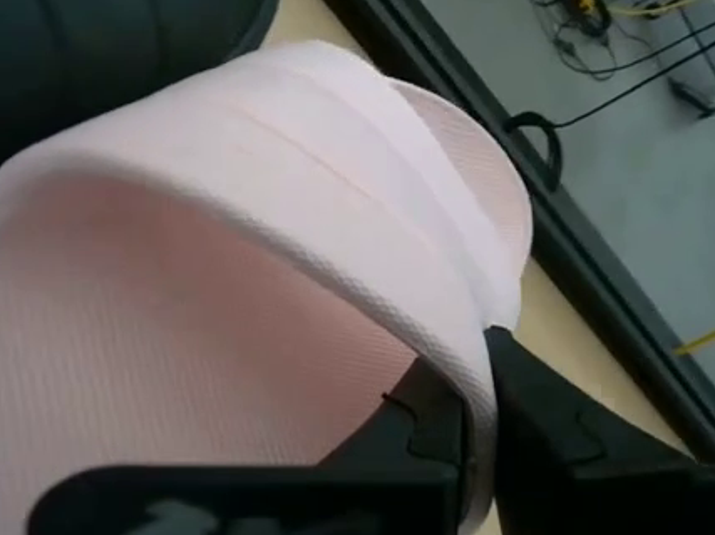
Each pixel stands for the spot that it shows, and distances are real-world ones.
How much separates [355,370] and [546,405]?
67 millimetres

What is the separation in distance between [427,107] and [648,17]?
2.775 m

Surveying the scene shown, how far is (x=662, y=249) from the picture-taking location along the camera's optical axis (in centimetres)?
203.0

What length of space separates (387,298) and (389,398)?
0.014 metres

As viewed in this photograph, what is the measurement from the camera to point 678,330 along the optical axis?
6.443ft

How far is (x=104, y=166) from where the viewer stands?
3.06 inches

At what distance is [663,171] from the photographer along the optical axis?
2170 mm

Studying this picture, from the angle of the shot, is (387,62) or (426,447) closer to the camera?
(426,447)

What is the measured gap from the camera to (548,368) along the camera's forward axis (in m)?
0.082

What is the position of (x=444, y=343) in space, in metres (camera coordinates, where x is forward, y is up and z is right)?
(0.079, -0.011, 0.013)

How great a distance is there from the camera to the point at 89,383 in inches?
4.82

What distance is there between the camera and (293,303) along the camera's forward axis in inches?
5.21

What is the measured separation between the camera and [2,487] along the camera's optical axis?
11.6cm

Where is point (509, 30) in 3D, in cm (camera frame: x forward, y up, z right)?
(184.0, 83.4, 53.7)

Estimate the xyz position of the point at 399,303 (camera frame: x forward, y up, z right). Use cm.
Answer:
(7.9, -0.5, 0.6)

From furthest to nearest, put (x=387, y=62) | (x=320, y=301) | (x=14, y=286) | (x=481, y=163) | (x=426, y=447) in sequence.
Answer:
(x=387, y=62)
(x=481, y=163)
(x=320, y=301)
(x=14, y=286)
(x=426, y=447)

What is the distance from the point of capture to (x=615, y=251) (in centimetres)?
186.9

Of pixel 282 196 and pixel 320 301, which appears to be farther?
pixel 320 301

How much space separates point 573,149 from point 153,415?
1993 mm

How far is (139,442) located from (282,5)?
189 millimetres

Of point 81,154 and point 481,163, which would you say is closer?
point 81,154

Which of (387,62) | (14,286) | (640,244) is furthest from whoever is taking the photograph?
(640,244)

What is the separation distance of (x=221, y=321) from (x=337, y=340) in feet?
0.090
